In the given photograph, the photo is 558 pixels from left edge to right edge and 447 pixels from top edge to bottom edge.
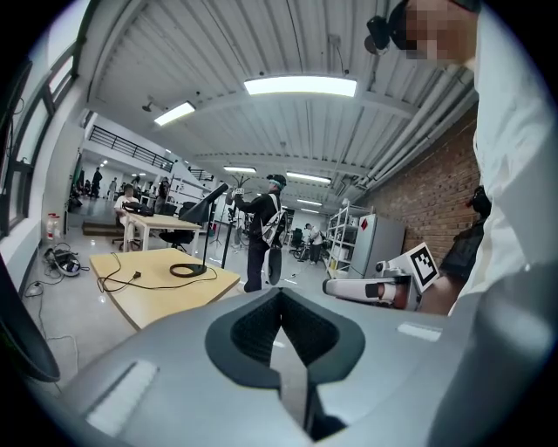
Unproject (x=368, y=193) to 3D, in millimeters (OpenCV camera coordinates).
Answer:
(2643, -876, 3366)

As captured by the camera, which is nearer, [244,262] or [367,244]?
[367,244]

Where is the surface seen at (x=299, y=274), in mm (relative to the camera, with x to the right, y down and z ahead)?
(552, 1328, 3245)

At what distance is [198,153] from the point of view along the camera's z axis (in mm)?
3828

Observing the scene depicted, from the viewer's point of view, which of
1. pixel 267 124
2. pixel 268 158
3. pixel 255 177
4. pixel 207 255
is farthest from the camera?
pixel 255 177

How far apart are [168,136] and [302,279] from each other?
5.394 m

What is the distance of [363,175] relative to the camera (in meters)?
2.798

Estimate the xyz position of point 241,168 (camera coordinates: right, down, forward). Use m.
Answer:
(-1.126, -1.654, 3.756)

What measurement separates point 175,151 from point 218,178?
6.200ft

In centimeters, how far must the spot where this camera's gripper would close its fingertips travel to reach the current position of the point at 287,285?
272.2

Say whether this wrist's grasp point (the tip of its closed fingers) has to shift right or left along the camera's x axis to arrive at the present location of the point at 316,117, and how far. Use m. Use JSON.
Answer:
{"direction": "right", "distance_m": 0.605}

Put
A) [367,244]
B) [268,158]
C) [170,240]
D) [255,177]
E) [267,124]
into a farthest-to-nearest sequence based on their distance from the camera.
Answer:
[255,177], [268,158], [267,124], [170,240], [367,244]

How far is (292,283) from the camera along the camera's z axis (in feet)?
8.772

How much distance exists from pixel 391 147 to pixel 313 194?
3.718 m

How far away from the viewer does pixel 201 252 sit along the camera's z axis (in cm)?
293.0

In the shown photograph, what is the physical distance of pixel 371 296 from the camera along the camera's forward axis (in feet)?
0.480

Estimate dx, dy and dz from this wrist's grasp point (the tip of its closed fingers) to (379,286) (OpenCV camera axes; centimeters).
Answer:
(13.3, 3.5, 3.5)

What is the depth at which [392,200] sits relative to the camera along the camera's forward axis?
204.8 centimetres

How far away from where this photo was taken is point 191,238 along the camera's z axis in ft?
7.336

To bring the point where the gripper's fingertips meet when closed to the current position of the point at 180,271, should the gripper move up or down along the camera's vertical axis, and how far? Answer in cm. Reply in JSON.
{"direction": "down", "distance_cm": 20.0}

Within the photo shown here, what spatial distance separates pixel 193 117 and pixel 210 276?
318.8 cm

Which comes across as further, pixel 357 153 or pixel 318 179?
pixel 318 179

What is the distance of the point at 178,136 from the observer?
277.0 centimetres

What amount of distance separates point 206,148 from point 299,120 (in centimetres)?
305.9

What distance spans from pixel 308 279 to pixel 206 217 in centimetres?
297.6

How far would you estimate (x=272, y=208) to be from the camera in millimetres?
1486

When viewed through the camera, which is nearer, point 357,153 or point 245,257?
point 357,153
